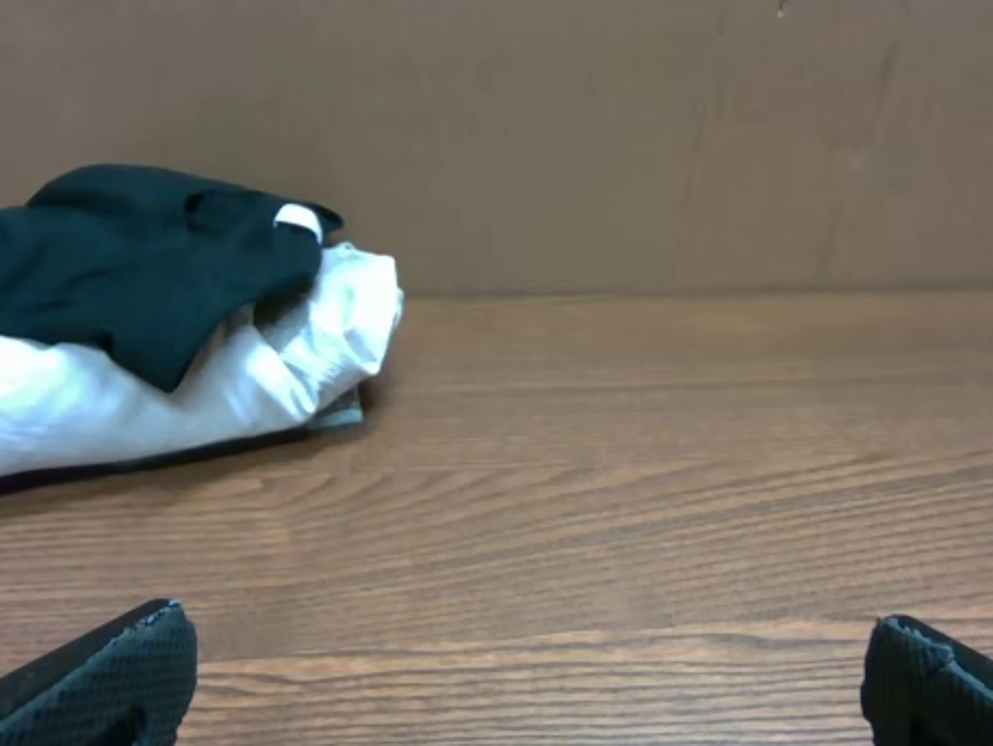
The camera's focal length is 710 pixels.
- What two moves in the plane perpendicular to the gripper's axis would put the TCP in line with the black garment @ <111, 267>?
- left by 0.228 meters, then down by 0.033 meters
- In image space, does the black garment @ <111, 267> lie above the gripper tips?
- yes
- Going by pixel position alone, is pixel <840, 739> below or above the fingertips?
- below
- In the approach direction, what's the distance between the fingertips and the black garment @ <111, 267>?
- 0.295 meters
